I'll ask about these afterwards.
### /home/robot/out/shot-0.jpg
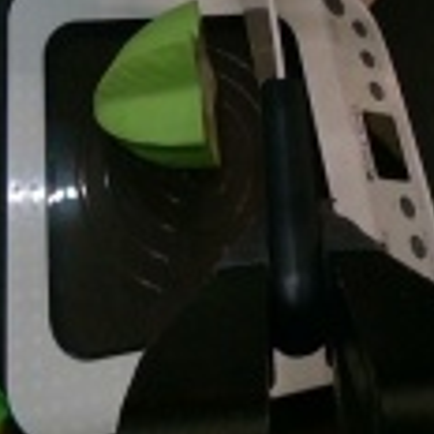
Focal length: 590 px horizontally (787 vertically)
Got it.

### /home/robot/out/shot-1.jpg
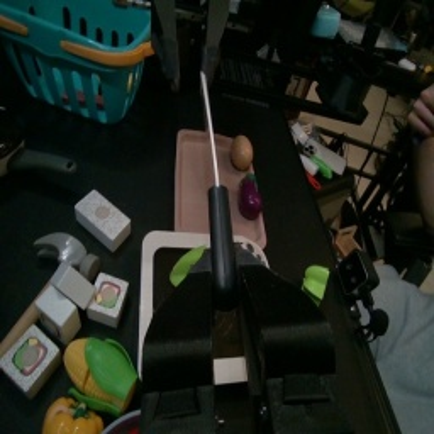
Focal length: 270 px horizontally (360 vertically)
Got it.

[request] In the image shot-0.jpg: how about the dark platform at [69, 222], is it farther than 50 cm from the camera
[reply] No
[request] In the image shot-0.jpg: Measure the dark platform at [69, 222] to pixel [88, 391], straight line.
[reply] Around 4.8 cm
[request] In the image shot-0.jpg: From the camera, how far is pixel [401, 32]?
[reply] Around 31.8 cm
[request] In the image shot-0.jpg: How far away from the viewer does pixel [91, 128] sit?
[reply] Around 24.0 cm
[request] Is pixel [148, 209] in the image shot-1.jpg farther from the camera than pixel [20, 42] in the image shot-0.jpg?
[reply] Yes
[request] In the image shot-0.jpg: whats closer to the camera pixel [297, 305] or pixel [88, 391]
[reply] Pixel [297, 305]
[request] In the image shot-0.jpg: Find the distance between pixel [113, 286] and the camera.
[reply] Around 22.1 cm
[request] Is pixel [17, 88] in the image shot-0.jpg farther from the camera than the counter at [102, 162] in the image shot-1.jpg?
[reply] No
